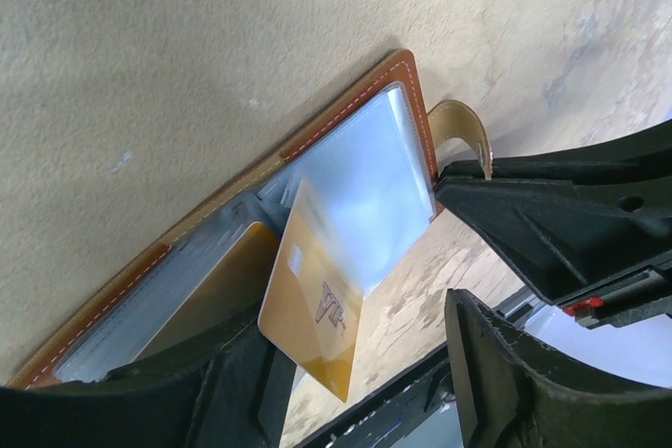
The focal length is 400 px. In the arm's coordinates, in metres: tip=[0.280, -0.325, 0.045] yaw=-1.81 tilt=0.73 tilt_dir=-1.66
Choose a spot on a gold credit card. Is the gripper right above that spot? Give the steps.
Gold credit card: pixel (310, 316)
Spot straight below the gripper: (338, 260)
Offset right in the image ≈ -0.025 m
Offset up in the image ≈ 0.007 m (as if seen from straight overhead; perspective puts the point's pixel below the landing spot)
Image right, in the arm's axes = (cos(yaw), sin(yaw)) = (cos(-1.81), sin(-1.81)) = (-0.237, -0.972)
Image up, in the arm's axes = (-sin(yaw), cos(yaw)) = (0.972, -0.237)
Move = offset right × image right + offset up × image up = -0.025 × (-0.237, -0.972) + 0.007 × (0.972, -0.237) = (0.013, 0.023) m
Target = tip + move = (0.280, -0.325) + (0.013, 0.023) = (0.293, -0.302) m
Length of the move = √(0.013² + 0.023²) = 0.026 m
Lined up (within 0.02 m)? 0.026 ≥ 0.02, so no
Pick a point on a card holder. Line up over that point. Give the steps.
Card holder: pixel (395, 70)
Spot straight below the gripper: (338, 260)
Offset right in the image ≈ 0.039 m
Offset up in the image ≈ 0.063 m
Image right, in the arm's axes = (cos(yaw), sin(yaw)) = (cos(-1.81), sin(-1.81)) = (-0.237, -0.972)
Image up, in the arm's axes = (-sin(yaw), cos(yaw)) = (0.972, -0.237)
Move = offset right × image right + offset up × image up = 0.039 × (-0.237, -0.972) + 0.063 × (0.972, -0.237) = (0.052, -0.053) m
Target = tip + move = (0.280, -0.325) + (0.052, -0.053) = (0.332, -0.378) m
Length of the move = √(0.052² + (-0.053)²) = 0.074 m
Lined up before moving (within 0.02 m)? 0.074 ≥ 0.02, so no
